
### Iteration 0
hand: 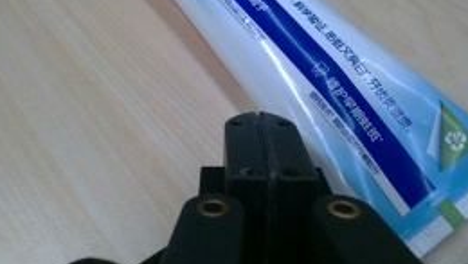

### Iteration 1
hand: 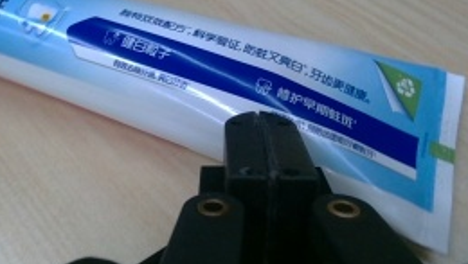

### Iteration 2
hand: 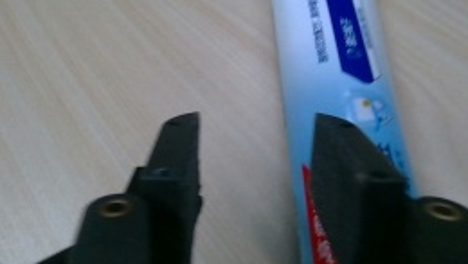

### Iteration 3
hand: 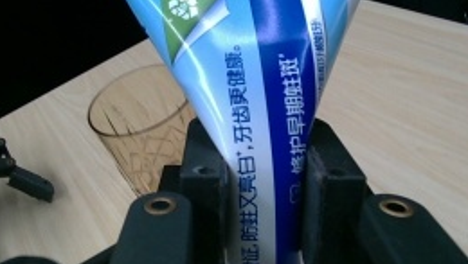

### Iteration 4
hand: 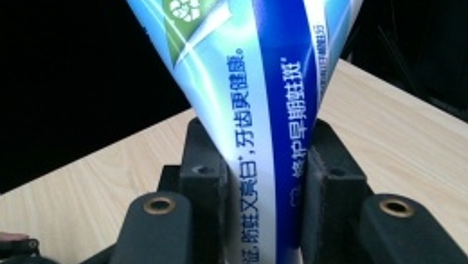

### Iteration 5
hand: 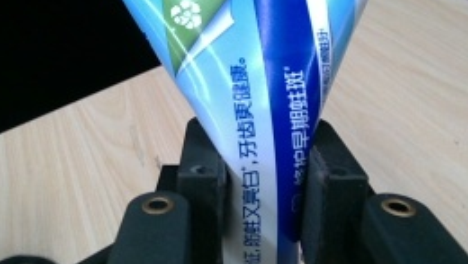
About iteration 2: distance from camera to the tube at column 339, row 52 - 6.0 inches.
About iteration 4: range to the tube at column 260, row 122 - 3.2 inches.
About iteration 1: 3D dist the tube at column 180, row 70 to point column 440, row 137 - 3.2 inches.
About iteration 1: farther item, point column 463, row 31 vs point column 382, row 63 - Point column 463, row 31.
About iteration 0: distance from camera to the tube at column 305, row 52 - 5.0 inches.
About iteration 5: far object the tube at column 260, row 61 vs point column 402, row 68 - Point column 402, row 68.
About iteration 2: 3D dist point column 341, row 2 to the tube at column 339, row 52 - 1.0 inches.
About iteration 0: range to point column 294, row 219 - 3.0 inches.
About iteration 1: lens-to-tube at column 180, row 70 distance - 4.6 inches.
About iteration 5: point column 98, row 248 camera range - 10.4 inches.
